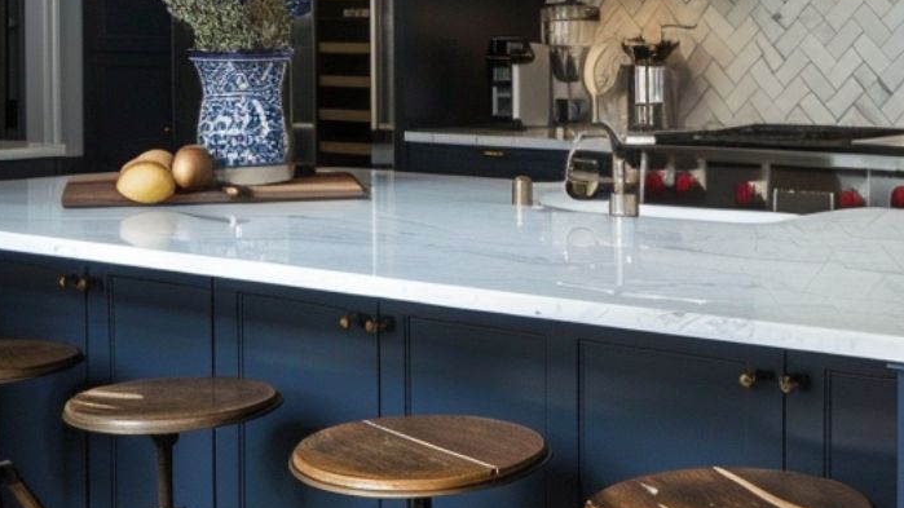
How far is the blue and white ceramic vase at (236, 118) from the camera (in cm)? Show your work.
Edges: (242, 53), (242, 185)
Physical span ≈ 27.2 cm
Apparent span = 185 - 53 = 132 px
Focal length ≈ 1870 px
Depth = focal length × physical span / apparent span = 1870 × 27.2 / 132 = 385.3 cm
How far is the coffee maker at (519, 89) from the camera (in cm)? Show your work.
Edges: (520, 40), (520, 129)
Physical span ≈ 29.0 cm
Apparent span = 129 - 40 = 89 px
Depth = focal length × physical span / apparent span = 1870 × 29.0 / 89 = 609.3 cm
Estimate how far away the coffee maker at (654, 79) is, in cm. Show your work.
Edges: (651, 41), (651, 133)
Physical span ≈ 28.9 cm
Apparent span = 133 - 41 = 92 px
Depth = focal length × physical span / apparent span = 1870 × 28.9 / 92 = 587.4 cm
